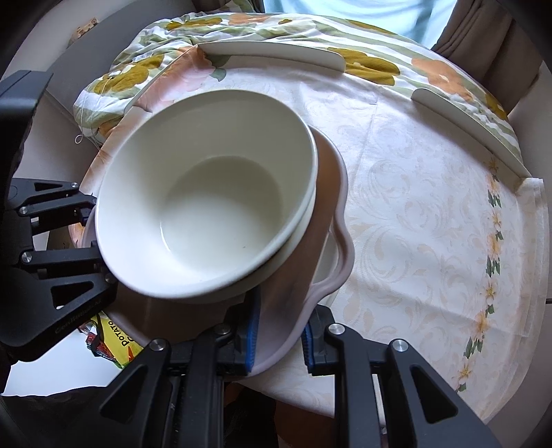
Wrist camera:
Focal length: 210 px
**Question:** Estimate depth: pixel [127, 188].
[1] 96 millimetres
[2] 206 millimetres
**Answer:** 1

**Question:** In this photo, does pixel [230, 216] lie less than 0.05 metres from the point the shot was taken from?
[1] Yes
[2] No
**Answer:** 2

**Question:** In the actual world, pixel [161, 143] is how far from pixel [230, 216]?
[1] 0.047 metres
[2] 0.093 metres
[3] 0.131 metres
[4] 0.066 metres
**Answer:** 4

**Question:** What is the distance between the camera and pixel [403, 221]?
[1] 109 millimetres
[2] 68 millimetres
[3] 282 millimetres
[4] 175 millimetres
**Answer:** 4

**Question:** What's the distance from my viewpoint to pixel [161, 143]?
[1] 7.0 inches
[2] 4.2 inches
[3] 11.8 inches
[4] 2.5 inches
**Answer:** 2

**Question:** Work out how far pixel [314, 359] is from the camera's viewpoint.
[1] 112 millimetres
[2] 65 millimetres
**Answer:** 2

